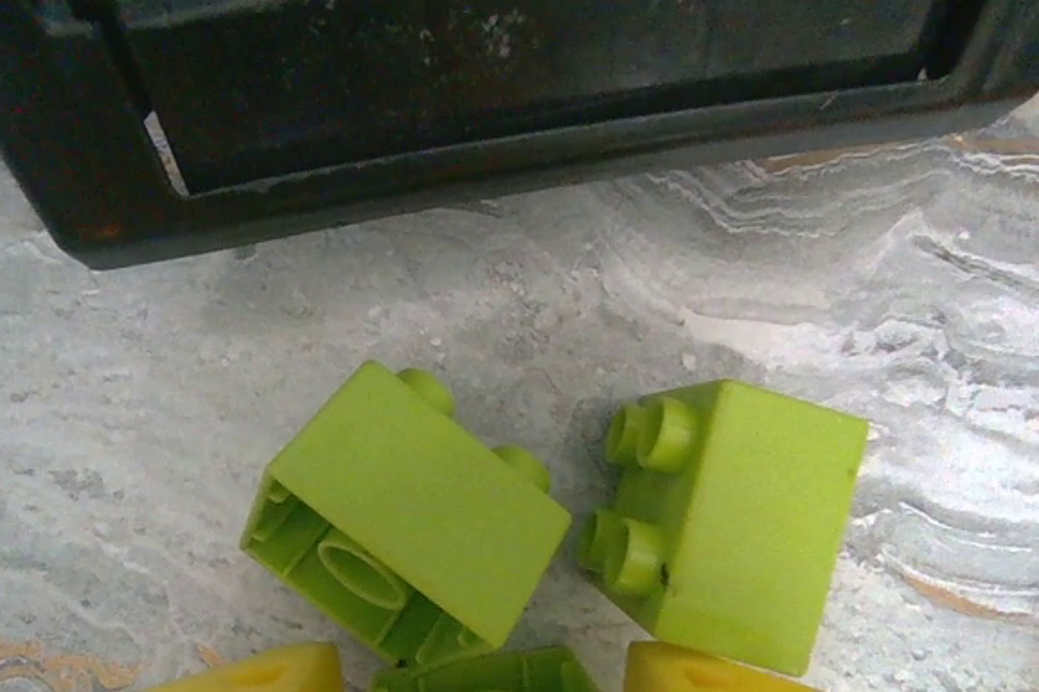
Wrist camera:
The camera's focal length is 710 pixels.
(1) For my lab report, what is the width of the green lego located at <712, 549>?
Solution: The real-world width of the green lego located at <712, 549> is close to 3.1 centimeters.
